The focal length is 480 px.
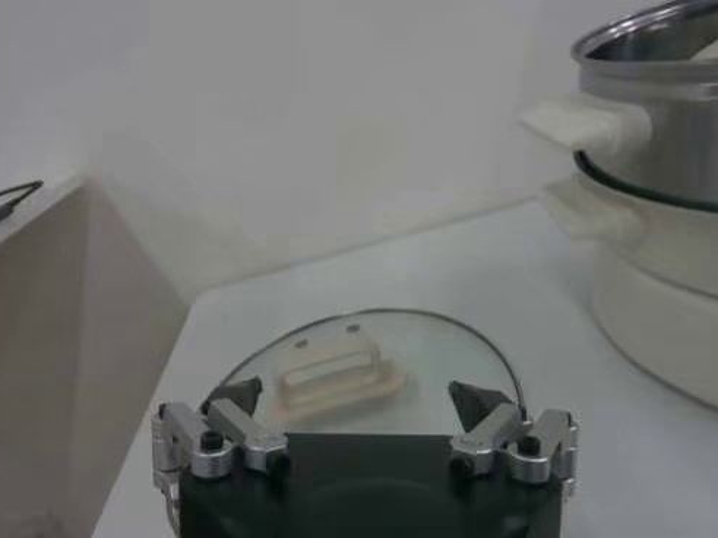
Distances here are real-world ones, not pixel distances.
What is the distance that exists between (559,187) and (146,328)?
0.601 m

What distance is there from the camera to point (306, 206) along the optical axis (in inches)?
24.89

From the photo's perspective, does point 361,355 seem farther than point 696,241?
Yes

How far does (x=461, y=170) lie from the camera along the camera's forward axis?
618 millimetres

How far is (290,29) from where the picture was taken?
535mm

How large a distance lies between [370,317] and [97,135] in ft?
1.335

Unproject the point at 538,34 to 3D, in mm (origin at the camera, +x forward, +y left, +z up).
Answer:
(547, -202, 264)

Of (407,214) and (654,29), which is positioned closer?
(654,29)

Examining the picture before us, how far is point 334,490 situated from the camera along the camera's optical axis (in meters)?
0.136

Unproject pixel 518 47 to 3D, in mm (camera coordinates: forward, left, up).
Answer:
(553, -181, 252)

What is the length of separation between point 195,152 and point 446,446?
1.746 ft

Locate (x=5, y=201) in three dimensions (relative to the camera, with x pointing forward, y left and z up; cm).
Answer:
(51.0, 39.1, 7.5)

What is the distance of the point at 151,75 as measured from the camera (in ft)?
1.807

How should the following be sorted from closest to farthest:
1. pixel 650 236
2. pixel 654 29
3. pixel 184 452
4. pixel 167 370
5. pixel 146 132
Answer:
pixel 184 452 < pixel 650 236 < pixel 654 29 < pixel 167 370 < pixel 146 132

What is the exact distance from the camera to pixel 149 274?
667mm

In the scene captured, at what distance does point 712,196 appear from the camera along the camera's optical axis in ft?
0.818

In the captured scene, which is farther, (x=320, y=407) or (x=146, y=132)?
(x=146, y=132)

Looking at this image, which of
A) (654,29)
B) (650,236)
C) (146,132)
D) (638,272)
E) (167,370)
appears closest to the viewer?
(650,236)

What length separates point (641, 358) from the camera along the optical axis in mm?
350

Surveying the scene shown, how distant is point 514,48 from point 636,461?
0.447 metres

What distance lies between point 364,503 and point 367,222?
0.530 metres

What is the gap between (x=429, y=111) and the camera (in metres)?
0.583

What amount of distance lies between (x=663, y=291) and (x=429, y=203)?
1.176 ft
